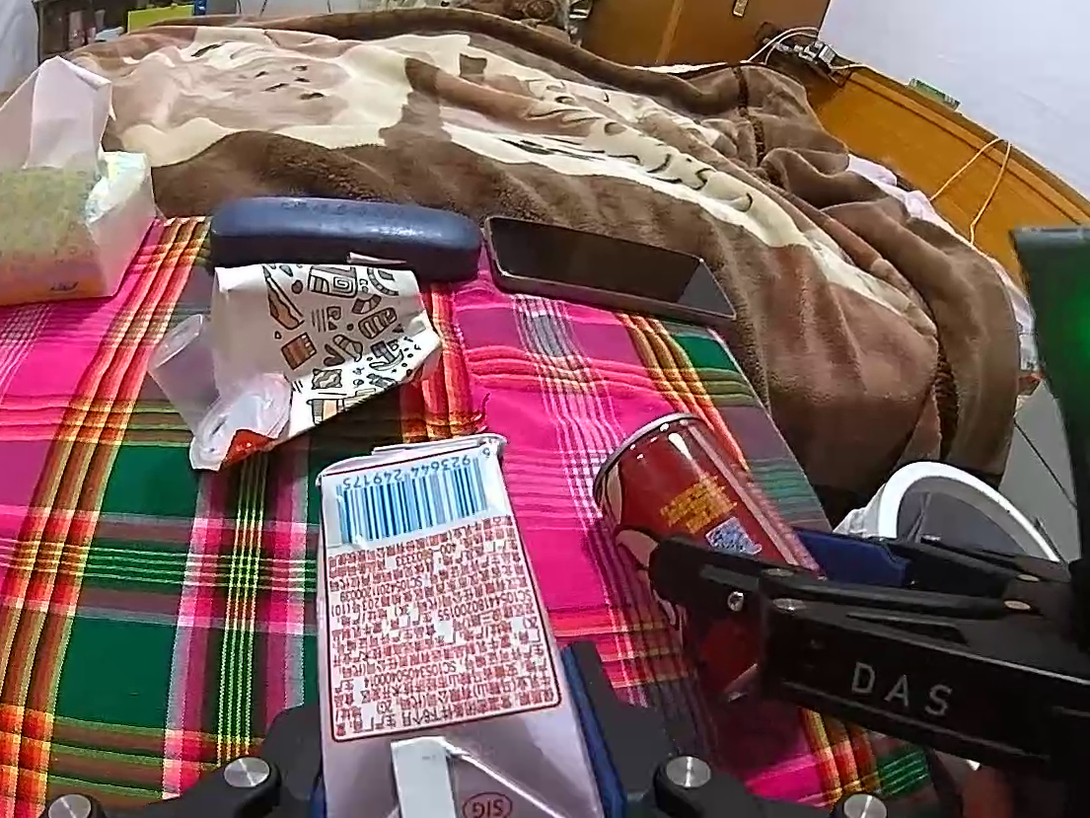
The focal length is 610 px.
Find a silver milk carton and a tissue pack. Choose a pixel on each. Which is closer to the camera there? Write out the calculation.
Silver milk carton: at (442, 647), depth ≈ 9.3 cm
Tissue pack: at (34, 231), depth ≈ 21.5 cm
Comparison: 9.3 < 21.5
Answer: silver milk carton
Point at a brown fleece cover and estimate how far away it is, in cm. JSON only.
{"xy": [576, 123], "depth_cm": 74.4}
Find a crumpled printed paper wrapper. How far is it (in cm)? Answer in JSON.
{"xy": [320, 340], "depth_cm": 22.6}
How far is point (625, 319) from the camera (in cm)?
31.7
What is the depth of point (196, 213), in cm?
39.6
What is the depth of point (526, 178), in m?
0.500
